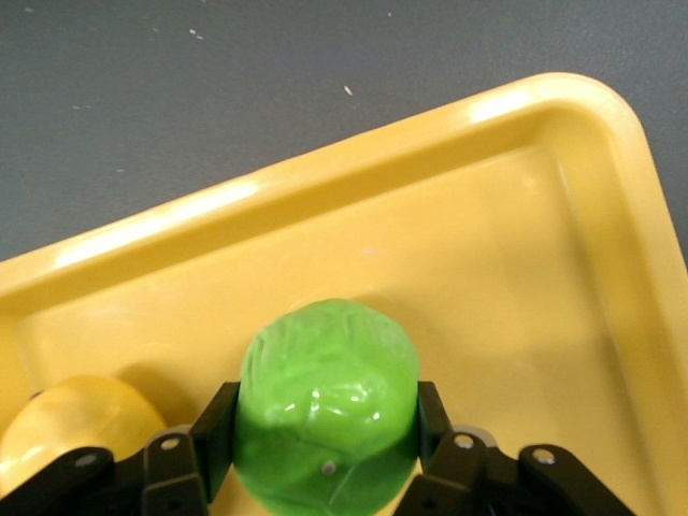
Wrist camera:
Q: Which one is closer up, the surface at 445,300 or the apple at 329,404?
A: the apple at 329,404
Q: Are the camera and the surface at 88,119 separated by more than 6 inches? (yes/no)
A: yes
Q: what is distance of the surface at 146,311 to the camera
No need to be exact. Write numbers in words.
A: eight inches
